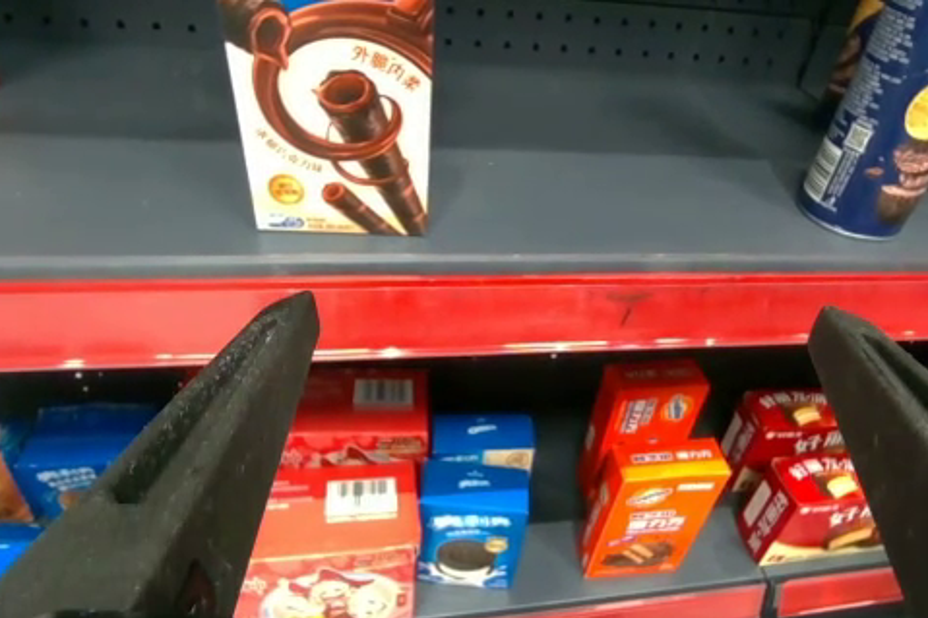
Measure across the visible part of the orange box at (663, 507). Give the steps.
Real span ≈ 11.6 cm
Opposite edges: (590, 512), (714, 504)
Span in pixels = √((714 − 590)² + (512 − 504)²) = 124 px
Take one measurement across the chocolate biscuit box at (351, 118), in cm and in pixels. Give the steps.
Real span ≈ 8.4 cm
Opposite edges: (239, 118), (429, 118)
Span in pixels = 429 − 239 = 190 px
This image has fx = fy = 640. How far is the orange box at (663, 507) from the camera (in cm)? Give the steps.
Depth = focal length × real span ÷ span in pixels = 640 × 11.6 ÷ 124 = 59.9 cm
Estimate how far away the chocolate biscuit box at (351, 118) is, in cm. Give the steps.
Depth = focal length × real span ÷ span in pixels = 640 × 8.4 ÷ 190 = 28.3 cm
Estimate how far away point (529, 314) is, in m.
0.326
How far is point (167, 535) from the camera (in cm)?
7.3
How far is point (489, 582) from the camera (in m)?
0.625
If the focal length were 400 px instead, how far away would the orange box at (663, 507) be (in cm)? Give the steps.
Depth = focal length × real span ÷ span in pixels = 400 × 11.6 ÷ 124 = 37.4 cm
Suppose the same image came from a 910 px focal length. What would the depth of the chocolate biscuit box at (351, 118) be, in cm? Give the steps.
Depth = focal length × real span ÷ span in pixels = 910 × 8.4 ÷ 190 = 40.2 cm
